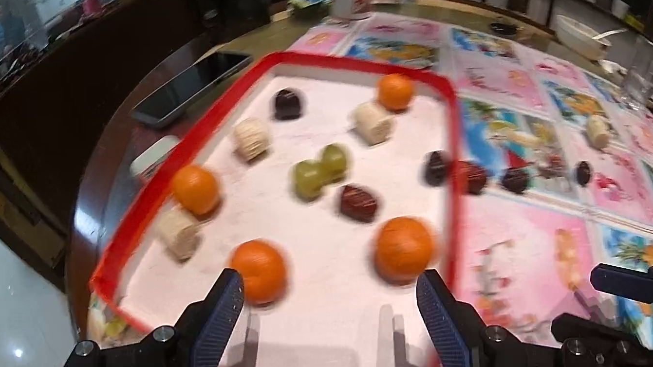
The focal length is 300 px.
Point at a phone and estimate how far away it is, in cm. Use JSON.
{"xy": [167, 102], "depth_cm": 30.1}
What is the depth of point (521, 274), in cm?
16.8
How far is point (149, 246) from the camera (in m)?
0.184
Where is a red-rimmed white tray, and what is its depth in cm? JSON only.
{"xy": [345, 344], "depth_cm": 14.6}
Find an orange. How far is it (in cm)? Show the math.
Position in the image: (259, 263)
Endpoints: (246, 242), (275, 300)
Size in pixels = sqrt((275 - 246)**2 + (300 - 242)**2) = 65 px
Actual size ~ 3.4 cm
Distance = focal length * actual size / size in pixels = 300 * 3.4 / 65 = 15.7 cm
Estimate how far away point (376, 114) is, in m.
0.231
